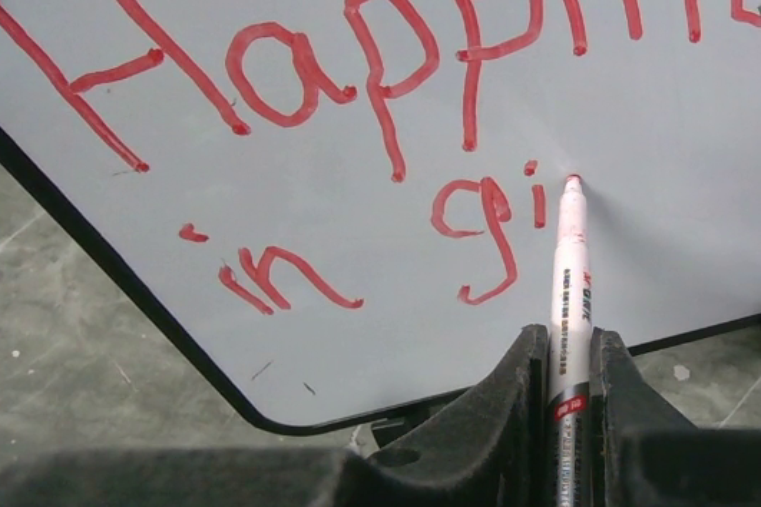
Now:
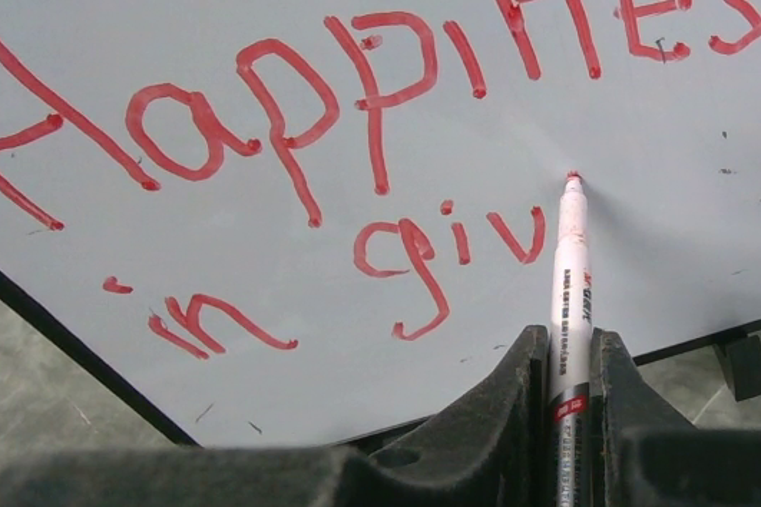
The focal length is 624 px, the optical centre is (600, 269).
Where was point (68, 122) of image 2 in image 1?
[168, 58]
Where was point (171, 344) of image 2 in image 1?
[237, 297]
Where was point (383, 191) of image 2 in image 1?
[470, 147]
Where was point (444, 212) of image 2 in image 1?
[527, 173]
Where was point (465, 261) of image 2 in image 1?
[540, 225]
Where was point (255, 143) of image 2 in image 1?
[351, 91]
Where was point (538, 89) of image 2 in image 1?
[637, 50]
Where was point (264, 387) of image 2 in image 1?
[324, 347]
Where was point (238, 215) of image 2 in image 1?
[323, 165]
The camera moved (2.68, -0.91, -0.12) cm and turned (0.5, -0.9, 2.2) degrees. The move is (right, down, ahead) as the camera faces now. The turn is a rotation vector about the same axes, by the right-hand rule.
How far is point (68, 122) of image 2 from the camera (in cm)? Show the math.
Match in image 1: (168, 58)
Lens distortion: too large to triangulate
Depth by eye ≈ 14.6 cm
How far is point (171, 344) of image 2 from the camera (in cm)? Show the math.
Match in image 1: (237, 297)
Lens distortion: small
Corrected for the turn = (237, 297) rotated by (-0.5, 0.9, -2.2) degrees = (251, 316)
Shift in x = 251 − 171 = 80 px
Pixels from centre = 251 − 600 = -349 px
Depth = (focal length × move right − pixels from centre × move ahead) ÷ shift = (624 × 2.68 − (-349) × (-0.12)) ÷ 80 = (1672.32 − 41.88) ÷ 80 = 1630.44 ÷ 80 = 20.4 cm
